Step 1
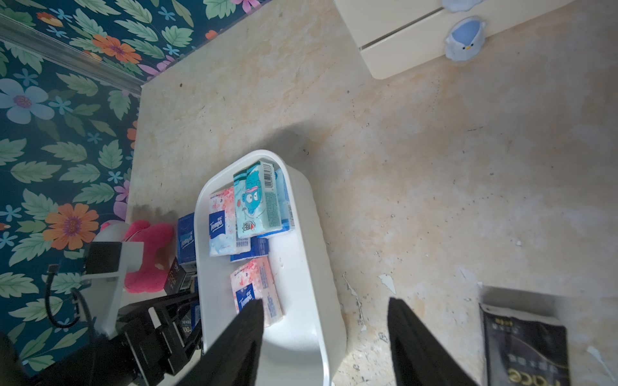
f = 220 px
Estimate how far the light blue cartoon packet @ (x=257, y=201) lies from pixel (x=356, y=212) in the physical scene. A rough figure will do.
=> About 11 centimetres.
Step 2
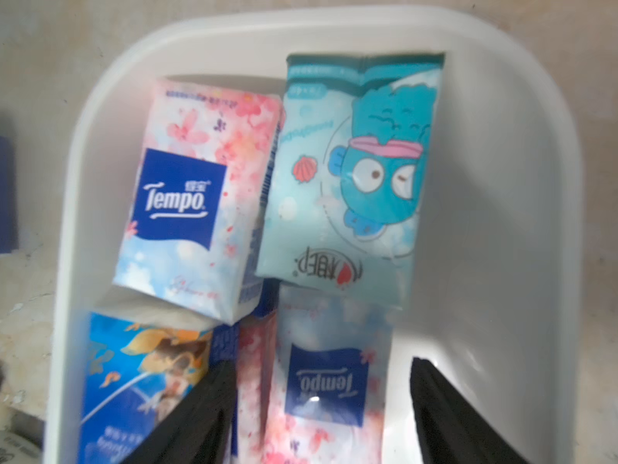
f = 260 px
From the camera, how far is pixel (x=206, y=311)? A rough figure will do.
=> Roughly 9 centimetres from the viewpoint.
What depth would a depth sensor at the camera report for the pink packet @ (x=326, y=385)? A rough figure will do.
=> Depth: 11 centimetres.
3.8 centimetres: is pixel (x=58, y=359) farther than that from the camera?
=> yep
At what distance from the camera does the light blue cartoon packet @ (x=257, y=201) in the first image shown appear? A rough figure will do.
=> Roughly 24 centimetres.
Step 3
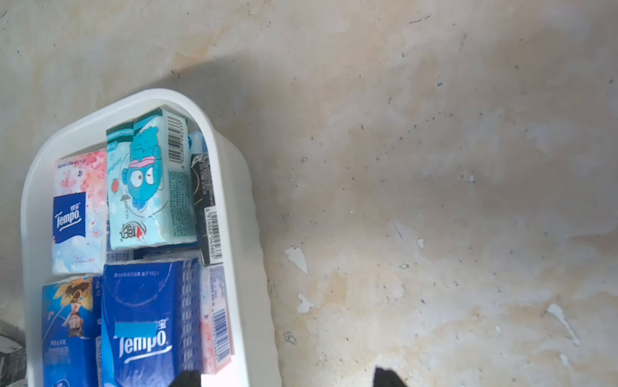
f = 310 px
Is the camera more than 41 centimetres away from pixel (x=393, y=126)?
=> nope
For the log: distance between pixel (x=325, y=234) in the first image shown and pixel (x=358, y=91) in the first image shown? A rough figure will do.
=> Around 16 centimetres, point to point.
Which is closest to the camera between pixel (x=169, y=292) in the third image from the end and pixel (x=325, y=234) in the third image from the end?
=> Pixel (x=325, y=234) in the third image from the end.
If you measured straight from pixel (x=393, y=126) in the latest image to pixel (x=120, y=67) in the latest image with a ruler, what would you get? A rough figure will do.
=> 24 centimetres
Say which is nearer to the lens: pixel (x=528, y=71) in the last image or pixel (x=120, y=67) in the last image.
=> Pixel (x=528, y=71) in the last image is closest.
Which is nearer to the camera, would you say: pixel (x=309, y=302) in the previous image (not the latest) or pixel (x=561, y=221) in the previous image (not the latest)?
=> Pixel (x=561, y=221) in the previous image (not the latest).
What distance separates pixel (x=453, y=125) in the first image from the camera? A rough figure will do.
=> 21 centimetres.
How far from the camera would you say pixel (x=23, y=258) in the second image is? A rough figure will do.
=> That's 18 centimetres.
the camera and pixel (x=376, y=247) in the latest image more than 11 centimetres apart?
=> yep
